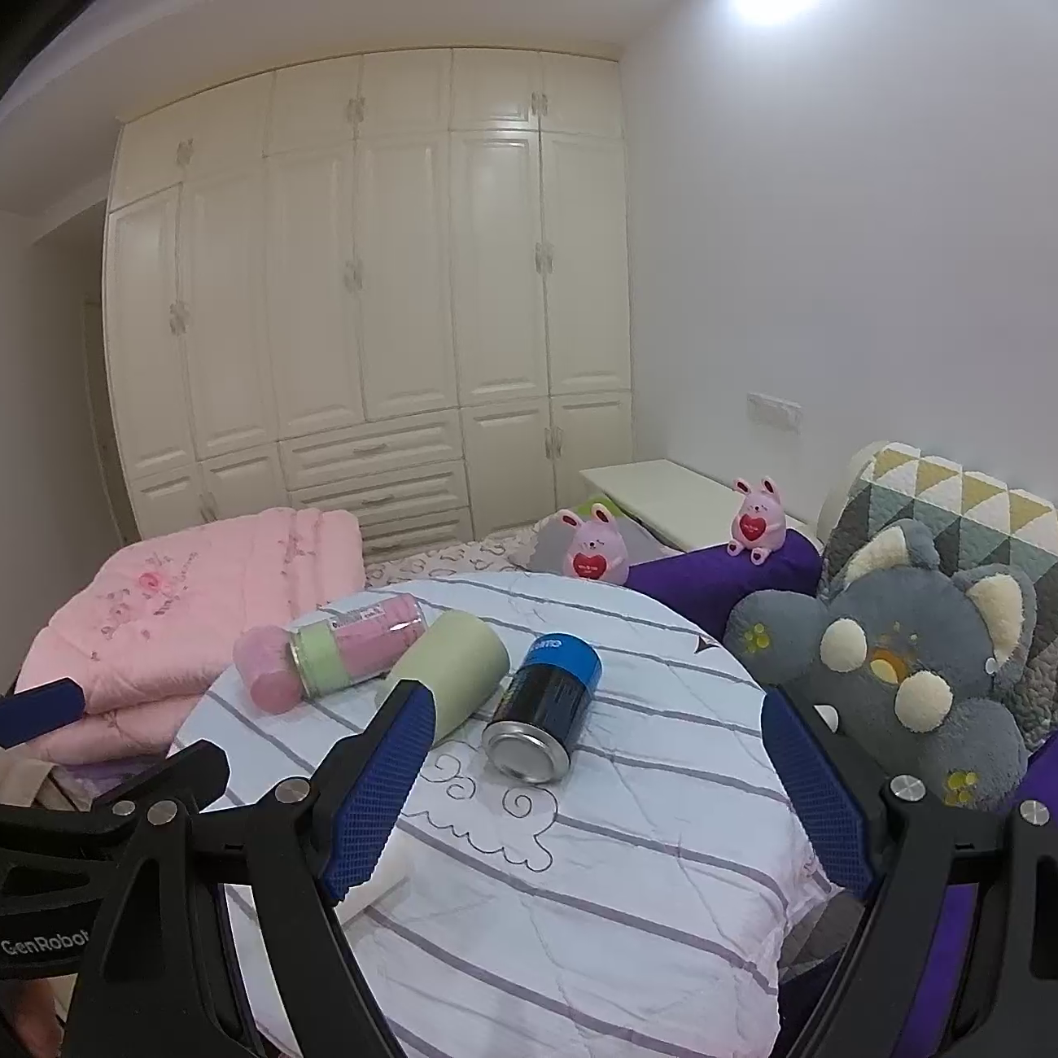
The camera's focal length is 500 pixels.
**Rotating the image by a half turn, which half holds the grey plush toy, right or left?**
left

**To blur out the grey plush toy for privacy, which half of the image can stay sharp, right or left?**
left

